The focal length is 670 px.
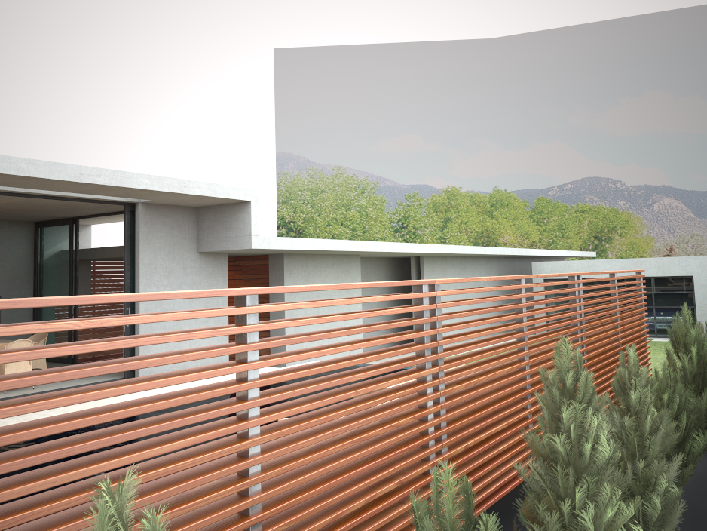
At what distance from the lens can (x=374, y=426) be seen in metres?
4.08

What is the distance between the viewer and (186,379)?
278 centimetres

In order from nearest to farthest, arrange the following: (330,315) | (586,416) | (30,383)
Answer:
(30,383), (330,315), (586,416)

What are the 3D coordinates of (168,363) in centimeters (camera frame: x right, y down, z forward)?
(-74, 39, 271)

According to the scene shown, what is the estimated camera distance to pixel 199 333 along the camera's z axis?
2.85 metres

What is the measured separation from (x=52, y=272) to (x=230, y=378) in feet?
19.4

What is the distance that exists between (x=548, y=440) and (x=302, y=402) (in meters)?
2.07

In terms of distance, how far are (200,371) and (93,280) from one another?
1591 centimetres

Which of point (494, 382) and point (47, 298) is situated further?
point (494, 382)

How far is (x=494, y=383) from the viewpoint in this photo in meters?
5.49

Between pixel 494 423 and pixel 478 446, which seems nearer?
pixel 478 446

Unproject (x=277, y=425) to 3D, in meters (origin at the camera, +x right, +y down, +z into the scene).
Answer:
(-0.38, 0.79, 3.40)

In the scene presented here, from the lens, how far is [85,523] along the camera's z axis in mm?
2393

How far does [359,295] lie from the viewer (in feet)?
60.6

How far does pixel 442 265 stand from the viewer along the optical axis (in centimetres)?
2283

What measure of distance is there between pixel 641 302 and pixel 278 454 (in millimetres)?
8907

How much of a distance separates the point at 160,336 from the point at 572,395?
9.79 feet

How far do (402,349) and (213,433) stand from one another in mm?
1647

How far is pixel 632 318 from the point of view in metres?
9.76

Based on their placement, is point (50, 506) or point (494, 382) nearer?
point (50, 506)

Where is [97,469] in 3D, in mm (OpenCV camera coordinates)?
(-913, 724, 2435)

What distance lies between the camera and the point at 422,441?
4426 mm

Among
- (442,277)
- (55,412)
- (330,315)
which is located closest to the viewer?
(330,315)
